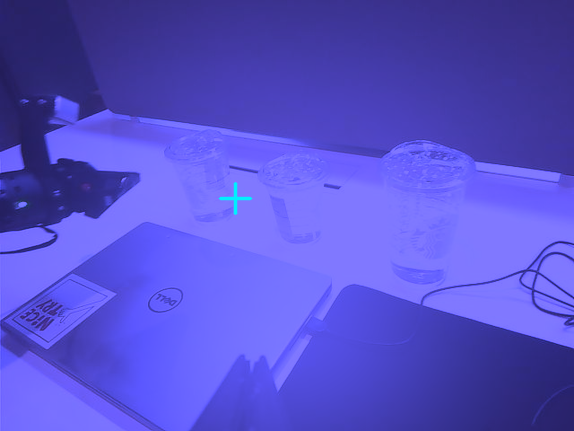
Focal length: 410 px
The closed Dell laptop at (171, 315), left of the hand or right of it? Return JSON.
{"estimate": "left"}
